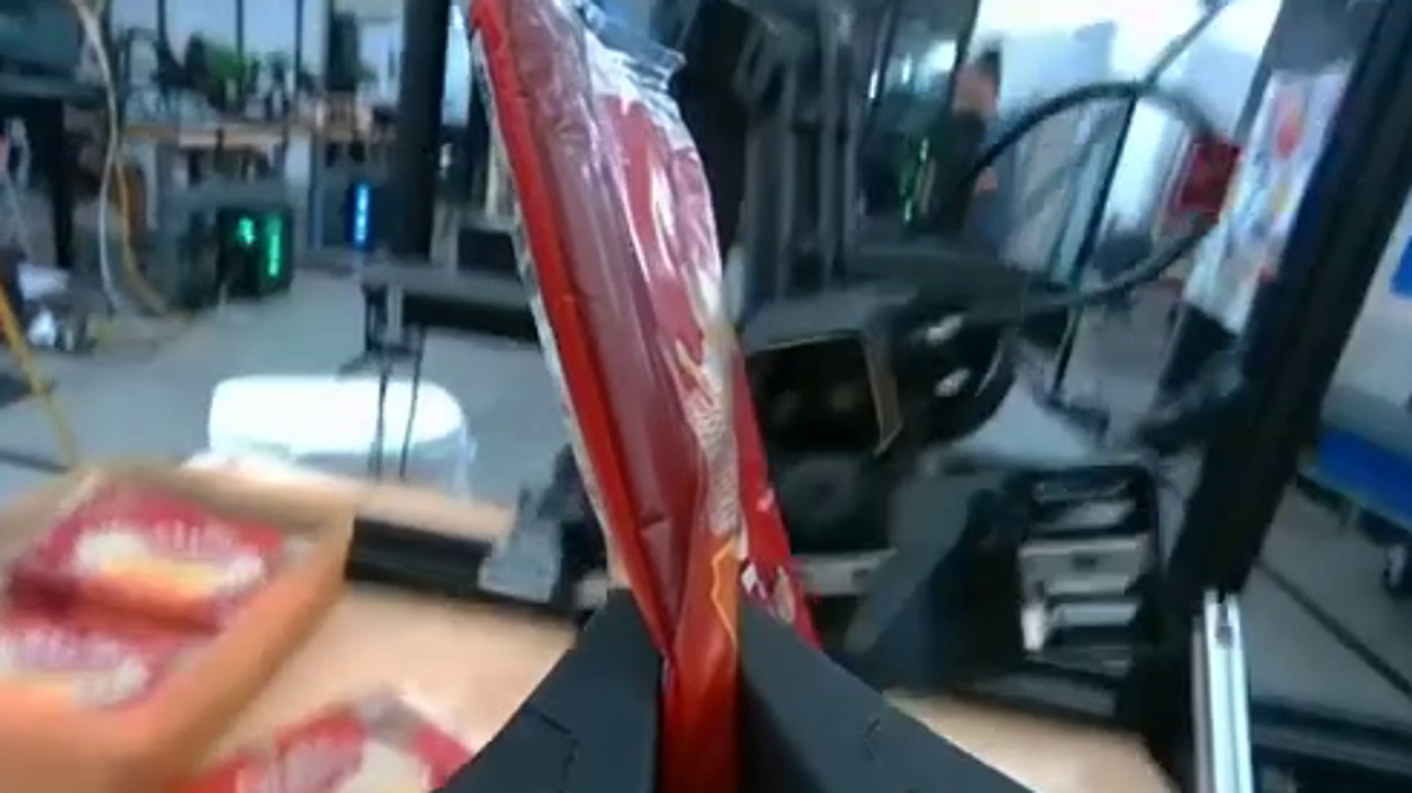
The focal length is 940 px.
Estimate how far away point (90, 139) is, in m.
4.130
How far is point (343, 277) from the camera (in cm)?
536.9
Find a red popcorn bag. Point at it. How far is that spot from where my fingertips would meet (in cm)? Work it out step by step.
Where the fingertips would meet: pixel (678, 648), depth: about 11.0 cm
Red popcorn bag: pixel (139, 553), depth: about 53.5 cm
Forward = object depth - fingertip depth = 53.5 - 11.0 = 42.5 cm
Right of the fingertips: about -27.1 cm
Down from the fingertips: about 2.0 cm
Straight-line distance = sqrt(forward^2 + right^2 + down^2) = sqrt(42.5^2 + (-27.1)^2 + 2.0^2) = 50.4 cm
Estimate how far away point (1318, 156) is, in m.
0.476
